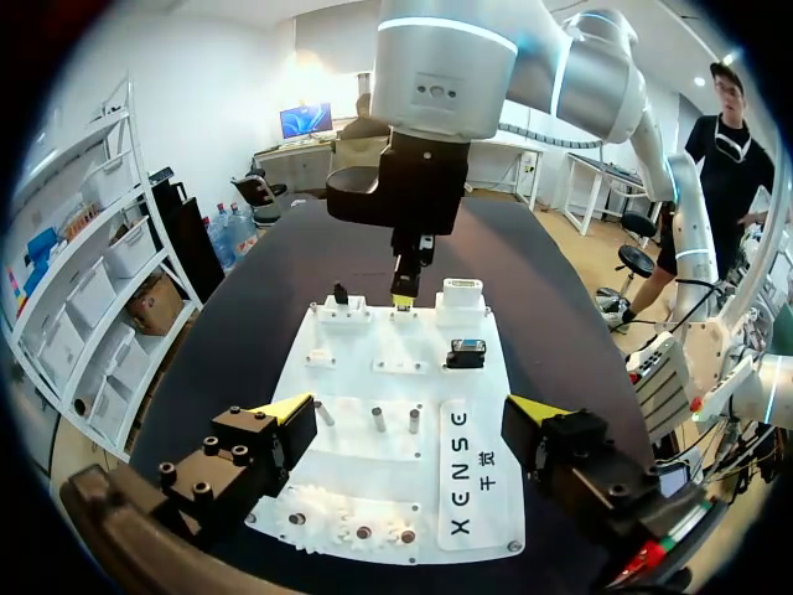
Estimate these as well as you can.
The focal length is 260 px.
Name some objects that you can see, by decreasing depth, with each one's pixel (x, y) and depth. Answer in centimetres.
computer monitor: [301, 120], 230.8 cm
black office chair: [254, 187], 93.5 cm
metal peg: [414, 414], 21.2 cm
white assembly board: [413, 464], 20.2 cm

